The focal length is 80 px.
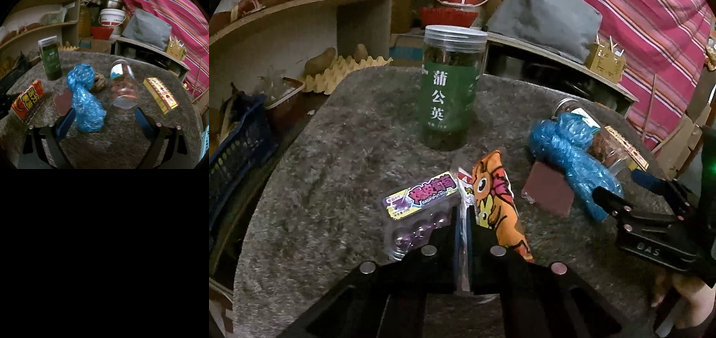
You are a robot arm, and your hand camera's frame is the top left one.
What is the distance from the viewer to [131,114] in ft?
0.48

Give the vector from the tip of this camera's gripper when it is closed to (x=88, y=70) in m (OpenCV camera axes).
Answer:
(-0.029, -0.062, 0.010)

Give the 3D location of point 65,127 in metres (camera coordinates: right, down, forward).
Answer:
(-0.045, 0.049, 0.076)

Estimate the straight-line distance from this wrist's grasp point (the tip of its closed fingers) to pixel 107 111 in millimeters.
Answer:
28

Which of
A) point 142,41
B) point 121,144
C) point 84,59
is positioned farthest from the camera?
point 142,41

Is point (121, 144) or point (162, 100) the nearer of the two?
point (121, 144)

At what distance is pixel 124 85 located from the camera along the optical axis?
5.65 inches

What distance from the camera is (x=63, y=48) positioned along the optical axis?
662 millimetres

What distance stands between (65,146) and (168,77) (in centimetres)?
41.4

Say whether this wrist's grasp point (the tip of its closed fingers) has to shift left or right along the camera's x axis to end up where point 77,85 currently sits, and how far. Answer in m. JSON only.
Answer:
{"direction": "left", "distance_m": 0.050}

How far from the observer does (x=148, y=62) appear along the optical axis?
0.74 m

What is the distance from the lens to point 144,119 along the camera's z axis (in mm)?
81

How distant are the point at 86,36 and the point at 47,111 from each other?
862 millimetres

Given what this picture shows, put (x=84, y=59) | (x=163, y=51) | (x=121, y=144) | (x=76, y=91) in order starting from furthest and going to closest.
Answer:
(x=163, y=51) → (x=84, y=59) → (x=76, y=91) → (x=121, y=144)

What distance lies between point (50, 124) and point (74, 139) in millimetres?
62

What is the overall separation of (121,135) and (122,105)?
0.06 meters

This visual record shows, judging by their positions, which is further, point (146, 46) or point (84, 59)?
point (146, 46)

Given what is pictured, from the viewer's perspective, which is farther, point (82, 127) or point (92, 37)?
point (92, 37)

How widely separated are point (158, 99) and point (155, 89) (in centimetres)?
2.8

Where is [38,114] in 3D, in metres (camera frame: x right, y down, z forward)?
(-0.144, 0.063, 0.122)

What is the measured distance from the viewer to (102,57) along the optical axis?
0.33m

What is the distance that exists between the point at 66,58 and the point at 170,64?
90.1 cm

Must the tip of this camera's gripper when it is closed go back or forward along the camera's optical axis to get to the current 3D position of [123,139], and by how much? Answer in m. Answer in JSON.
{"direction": "back", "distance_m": 0.020}

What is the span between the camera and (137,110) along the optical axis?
0.337ft

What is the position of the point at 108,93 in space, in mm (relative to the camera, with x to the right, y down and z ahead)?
(8, 20, 189)

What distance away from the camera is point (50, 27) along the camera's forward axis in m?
0.37

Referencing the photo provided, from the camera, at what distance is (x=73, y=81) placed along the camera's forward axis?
0.465ft
